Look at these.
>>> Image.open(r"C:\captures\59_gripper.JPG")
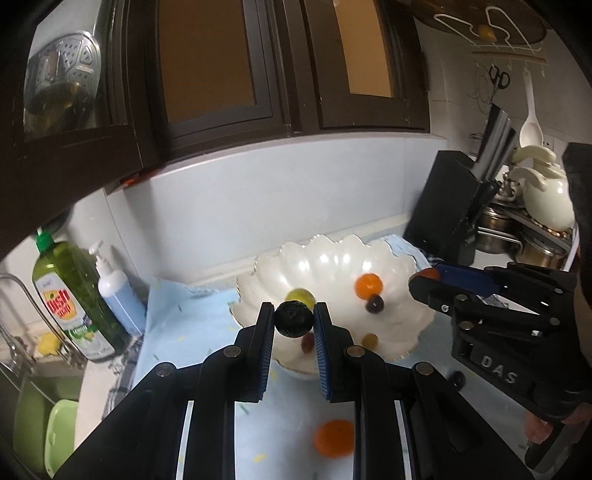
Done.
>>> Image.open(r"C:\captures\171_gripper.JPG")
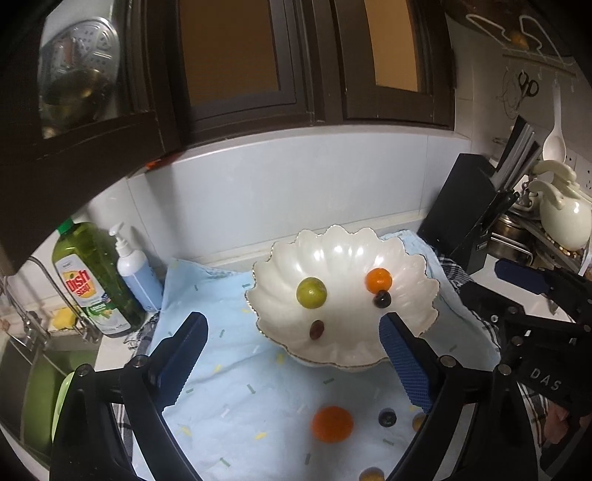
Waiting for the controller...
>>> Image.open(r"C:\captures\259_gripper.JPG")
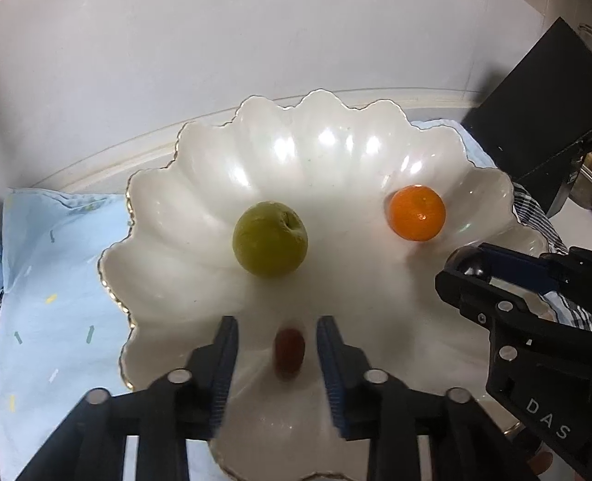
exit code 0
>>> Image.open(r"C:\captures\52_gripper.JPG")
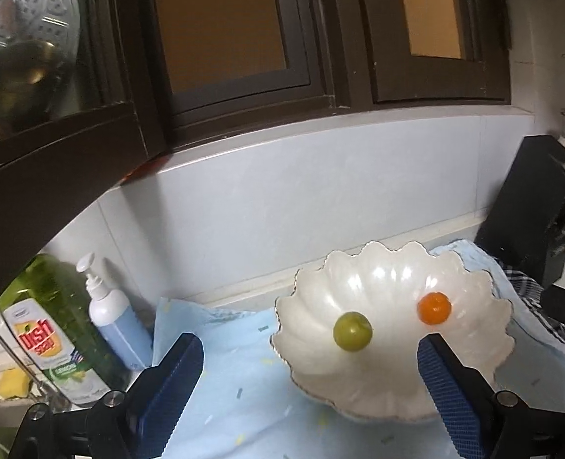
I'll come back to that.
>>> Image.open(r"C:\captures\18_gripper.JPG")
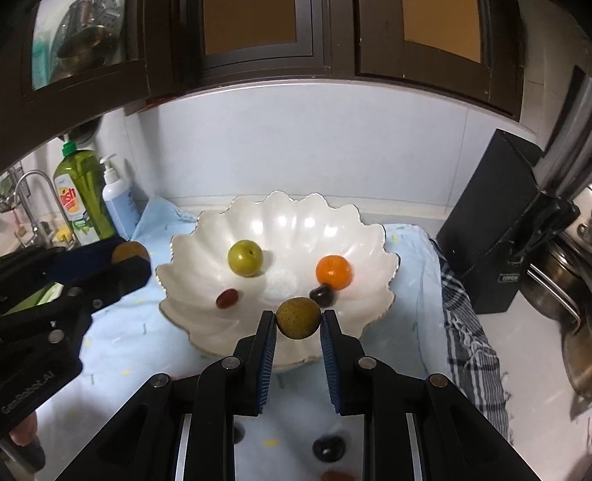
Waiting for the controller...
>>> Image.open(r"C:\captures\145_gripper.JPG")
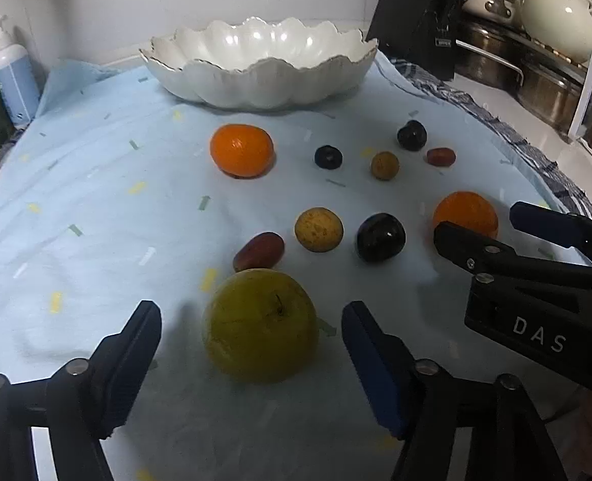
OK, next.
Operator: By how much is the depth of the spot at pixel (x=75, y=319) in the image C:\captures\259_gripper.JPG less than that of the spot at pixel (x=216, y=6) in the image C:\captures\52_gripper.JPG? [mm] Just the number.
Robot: 227
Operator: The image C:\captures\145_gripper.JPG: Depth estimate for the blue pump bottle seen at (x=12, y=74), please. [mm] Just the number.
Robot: 240
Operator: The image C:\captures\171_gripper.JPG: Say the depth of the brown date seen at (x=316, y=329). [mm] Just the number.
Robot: 307
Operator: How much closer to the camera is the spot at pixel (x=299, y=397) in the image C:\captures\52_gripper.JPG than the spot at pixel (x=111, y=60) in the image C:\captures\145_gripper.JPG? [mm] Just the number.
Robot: 58
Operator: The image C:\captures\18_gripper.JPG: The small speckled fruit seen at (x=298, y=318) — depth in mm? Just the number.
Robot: 111
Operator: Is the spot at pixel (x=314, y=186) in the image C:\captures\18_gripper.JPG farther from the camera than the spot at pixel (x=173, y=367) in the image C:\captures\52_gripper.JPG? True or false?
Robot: True
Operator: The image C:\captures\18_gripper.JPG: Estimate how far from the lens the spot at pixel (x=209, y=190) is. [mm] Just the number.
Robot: 413
